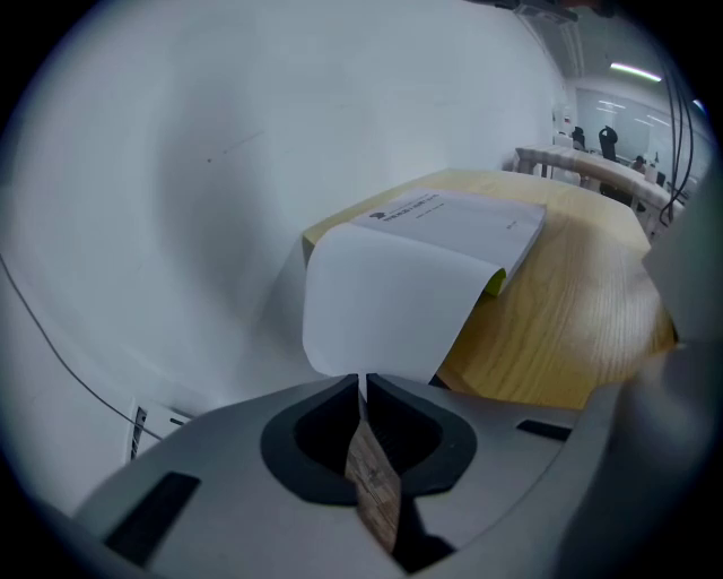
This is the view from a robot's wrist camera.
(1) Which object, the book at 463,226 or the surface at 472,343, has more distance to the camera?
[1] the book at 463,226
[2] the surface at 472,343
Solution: [1] the book at 463,226
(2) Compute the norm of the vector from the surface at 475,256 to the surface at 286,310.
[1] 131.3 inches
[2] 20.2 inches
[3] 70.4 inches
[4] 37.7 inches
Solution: [2] 20.2 inches
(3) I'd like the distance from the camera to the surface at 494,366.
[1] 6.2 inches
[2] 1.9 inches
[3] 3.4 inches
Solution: [3] 3.4 inches
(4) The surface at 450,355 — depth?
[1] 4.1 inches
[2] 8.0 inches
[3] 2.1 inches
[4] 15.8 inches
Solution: [1] 4.1 inches
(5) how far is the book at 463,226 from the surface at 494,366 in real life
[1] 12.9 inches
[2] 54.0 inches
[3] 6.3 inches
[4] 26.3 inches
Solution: [3] 6.3 inches
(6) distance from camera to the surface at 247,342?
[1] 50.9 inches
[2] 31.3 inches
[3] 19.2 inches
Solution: [3] 19.2 inches
